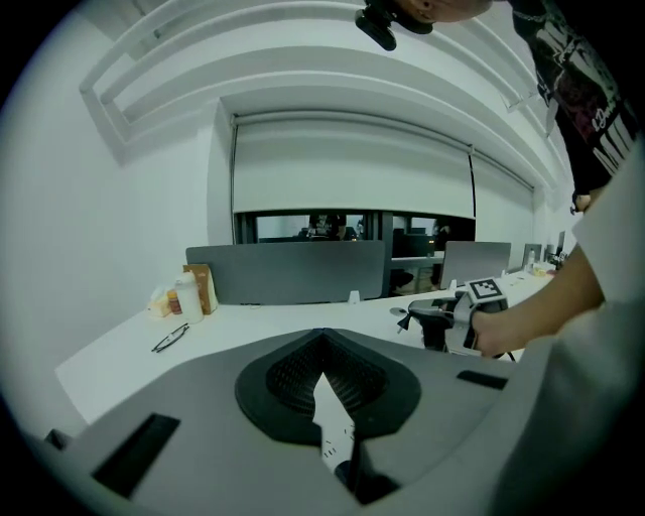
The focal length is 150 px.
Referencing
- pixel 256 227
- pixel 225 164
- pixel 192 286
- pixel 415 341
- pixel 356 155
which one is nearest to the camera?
pixel 415 341

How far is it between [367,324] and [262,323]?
1.121 ft

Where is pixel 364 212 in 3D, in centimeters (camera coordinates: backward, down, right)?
(-92.0, -27.6, 27.2)

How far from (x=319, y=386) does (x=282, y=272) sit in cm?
38.5

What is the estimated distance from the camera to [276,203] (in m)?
0.787

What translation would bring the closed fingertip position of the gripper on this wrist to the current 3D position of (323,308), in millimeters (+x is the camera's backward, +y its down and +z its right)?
(-451, 149, -1)

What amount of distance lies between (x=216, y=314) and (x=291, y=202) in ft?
2.111

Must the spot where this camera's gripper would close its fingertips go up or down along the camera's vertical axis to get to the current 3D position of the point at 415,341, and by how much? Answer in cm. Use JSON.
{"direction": "down", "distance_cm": 18.5}

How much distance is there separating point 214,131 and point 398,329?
1128 mm

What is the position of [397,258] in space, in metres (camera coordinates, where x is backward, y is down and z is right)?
(-1.441, 0.026, 0.771)

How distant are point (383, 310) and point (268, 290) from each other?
440 millimetres

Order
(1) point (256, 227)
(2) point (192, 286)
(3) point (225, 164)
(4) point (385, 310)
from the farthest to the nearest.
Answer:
(1) point (256, 227), (3) point (225, 164), (4) point (385, 310), (2) point (192, 286)

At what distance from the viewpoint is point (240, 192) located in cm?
76.1

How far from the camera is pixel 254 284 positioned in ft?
1.792

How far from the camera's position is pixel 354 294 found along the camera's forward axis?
0.578 meters

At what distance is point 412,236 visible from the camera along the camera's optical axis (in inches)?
51.02

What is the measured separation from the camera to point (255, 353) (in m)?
0.065

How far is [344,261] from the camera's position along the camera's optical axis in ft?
1.831

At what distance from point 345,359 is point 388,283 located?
0.956 m

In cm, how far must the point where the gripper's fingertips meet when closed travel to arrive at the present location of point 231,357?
7.3

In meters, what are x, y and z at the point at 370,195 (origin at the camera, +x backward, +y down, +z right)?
(-0.818, -0.351, 0.283)

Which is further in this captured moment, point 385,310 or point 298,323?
point 385,310

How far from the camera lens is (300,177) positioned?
2.546 ft

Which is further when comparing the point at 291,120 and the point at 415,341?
the point at 291,120

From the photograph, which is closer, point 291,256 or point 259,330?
point 259,330

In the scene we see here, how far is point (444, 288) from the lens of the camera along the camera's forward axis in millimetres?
633

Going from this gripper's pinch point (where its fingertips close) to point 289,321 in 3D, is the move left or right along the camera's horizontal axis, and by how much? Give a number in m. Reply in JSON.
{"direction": "left", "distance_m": 0.111}
